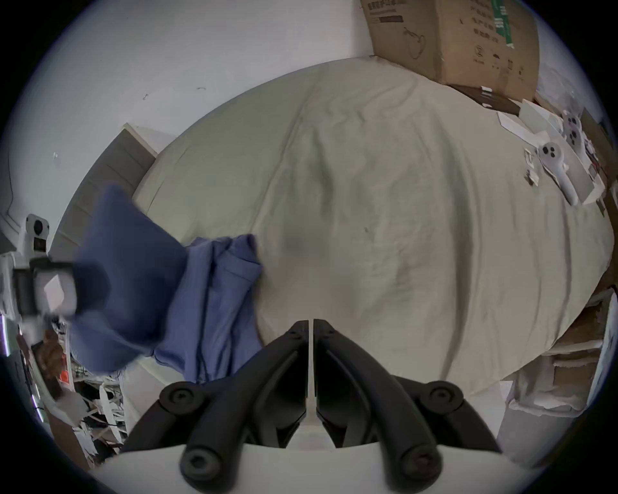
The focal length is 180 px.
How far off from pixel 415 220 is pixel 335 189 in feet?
0.316

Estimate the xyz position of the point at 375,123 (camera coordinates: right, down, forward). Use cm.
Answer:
(11.0, -20.6, 24.5)

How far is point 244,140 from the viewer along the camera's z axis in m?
0.355

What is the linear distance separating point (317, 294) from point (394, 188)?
0.142m

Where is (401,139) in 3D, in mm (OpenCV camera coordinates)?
(133, -155, 213)

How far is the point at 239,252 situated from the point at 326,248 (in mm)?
96

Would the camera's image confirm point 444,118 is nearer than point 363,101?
Yes

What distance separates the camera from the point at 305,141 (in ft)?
0.891

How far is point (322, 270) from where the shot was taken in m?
0.172

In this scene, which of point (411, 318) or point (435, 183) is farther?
point (435, 183)

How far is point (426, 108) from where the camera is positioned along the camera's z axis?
232 mm

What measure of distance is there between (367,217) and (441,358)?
15.0 cm

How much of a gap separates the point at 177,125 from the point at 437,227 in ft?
4.567

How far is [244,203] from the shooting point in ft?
0.820

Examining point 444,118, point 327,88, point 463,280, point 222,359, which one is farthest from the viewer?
point 327,88

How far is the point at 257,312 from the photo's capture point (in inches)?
6.94

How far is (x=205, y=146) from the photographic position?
1.461 feet

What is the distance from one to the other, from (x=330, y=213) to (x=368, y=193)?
48 mm

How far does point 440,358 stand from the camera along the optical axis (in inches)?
4.18

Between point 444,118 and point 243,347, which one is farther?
point 444,118

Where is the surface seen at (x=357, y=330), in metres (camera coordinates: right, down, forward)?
(0.041, 0.070, 0.140)

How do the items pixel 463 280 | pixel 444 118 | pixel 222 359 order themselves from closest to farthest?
pixel 463 280, pixel 222 359, pixel 444 118

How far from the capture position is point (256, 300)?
182 mm
